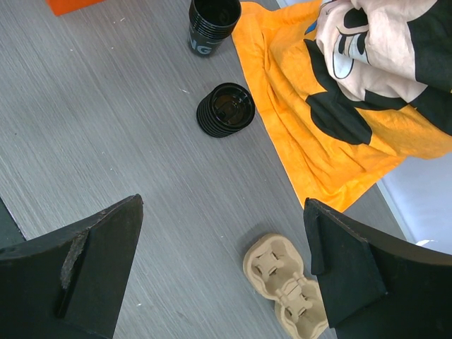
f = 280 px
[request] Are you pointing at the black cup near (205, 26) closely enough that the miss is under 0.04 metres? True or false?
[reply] False
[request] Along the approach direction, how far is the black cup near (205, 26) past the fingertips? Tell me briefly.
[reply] 0.423 metres in the pointing direction.
